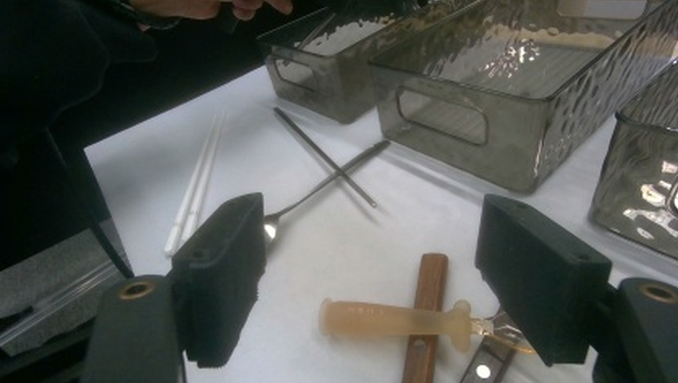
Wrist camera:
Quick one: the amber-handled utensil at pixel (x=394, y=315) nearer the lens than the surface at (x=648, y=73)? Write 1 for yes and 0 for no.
1
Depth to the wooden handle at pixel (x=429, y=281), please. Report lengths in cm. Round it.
20
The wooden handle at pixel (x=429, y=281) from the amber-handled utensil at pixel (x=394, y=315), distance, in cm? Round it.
3
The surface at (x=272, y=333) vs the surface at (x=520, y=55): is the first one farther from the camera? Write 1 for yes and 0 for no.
0
